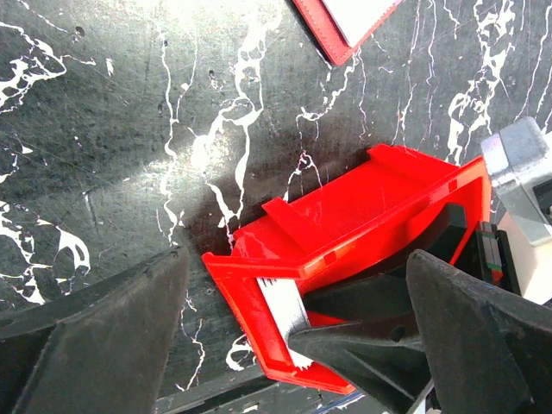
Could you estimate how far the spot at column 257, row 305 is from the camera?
23cm or so.
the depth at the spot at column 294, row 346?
It's roughly 23cm from the lens.
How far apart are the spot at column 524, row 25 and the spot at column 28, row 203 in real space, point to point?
roughly 39cm
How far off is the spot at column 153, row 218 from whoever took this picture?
The depth is 23cm.
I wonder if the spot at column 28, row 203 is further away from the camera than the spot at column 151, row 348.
Yes.
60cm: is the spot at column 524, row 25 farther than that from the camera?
No.
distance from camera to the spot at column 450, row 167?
Depth: 23cm.
